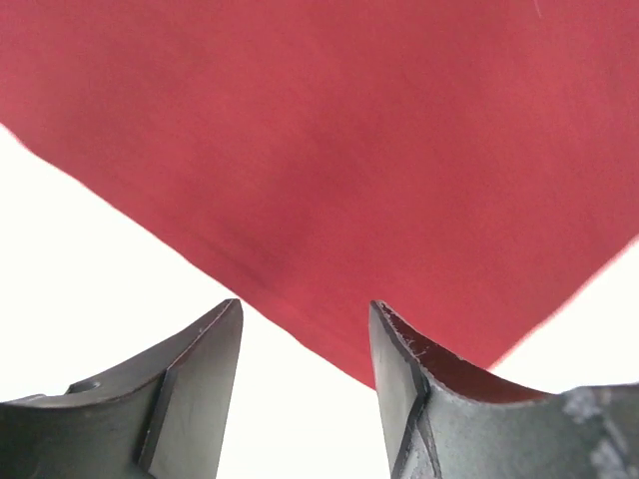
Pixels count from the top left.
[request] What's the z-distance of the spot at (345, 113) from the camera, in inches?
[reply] ~8.3 inches.
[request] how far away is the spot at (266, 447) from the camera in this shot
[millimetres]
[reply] ~290 millimetres.
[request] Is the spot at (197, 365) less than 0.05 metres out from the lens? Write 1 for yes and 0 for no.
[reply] 0
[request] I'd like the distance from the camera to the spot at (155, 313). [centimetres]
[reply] ~24.9 centimetres.
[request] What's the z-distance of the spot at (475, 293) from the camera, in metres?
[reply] ~0.253 metres.
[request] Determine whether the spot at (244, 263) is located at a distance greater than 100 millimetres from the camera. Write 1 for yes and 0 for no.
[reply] 1
